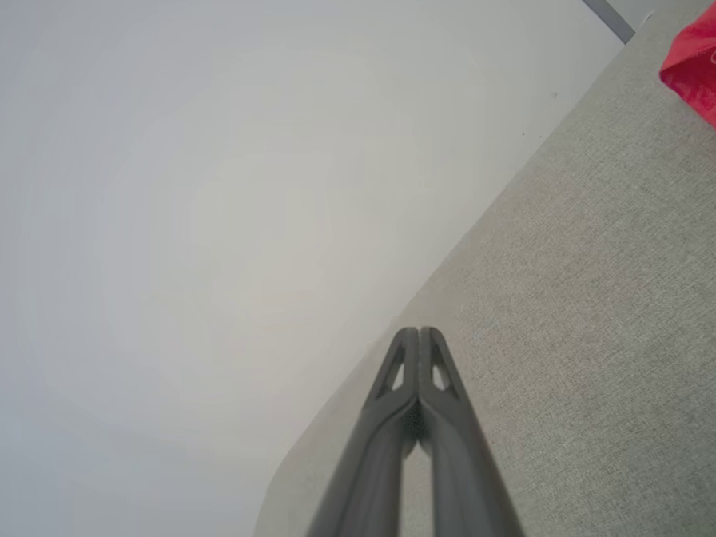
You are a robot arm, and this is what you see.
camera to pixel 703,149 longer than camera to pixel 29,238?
Nope
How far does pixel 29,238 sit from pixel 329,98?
587 millimeters
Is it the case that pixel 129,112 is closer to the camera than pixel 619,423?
Nope
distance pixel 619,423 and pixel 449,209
503 millimeters
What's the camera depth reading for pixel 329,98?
571 millimeters
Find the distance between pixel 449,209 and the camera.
637 millimeters
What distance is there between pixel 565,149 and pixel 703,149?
142 millimeters
